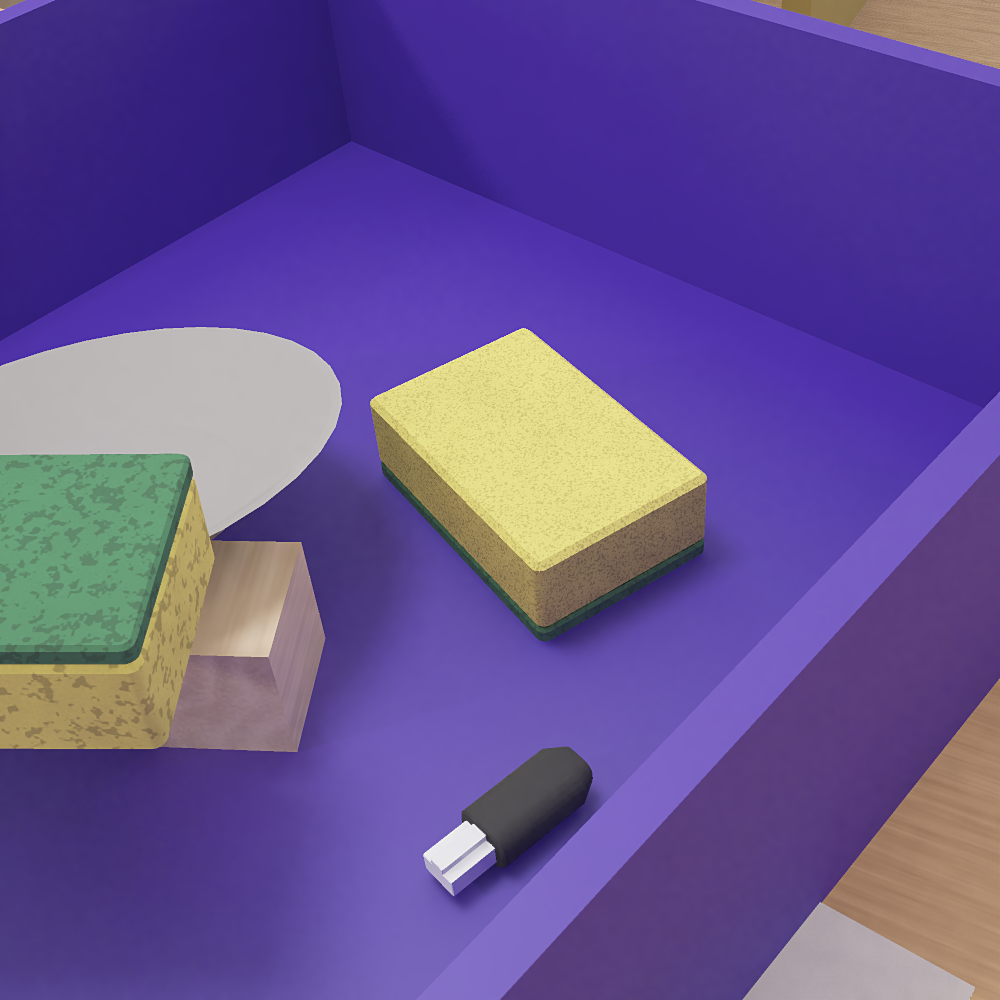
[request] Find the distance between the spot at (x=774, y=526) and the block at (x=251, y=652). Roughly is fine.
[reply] 18 centimeters
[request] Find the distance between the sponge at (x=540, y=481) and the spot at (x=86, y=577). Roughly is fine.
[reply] 16 centimeters
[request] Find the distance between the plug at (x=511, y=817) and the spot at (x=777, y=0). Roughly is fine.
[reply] 239 centimeters
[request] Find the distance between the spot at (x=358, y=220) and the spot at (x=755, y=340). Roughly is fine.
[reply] 19 centimeters
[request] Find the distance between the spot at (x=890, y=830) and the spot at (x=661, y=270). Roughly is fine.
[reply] 27 centimeters
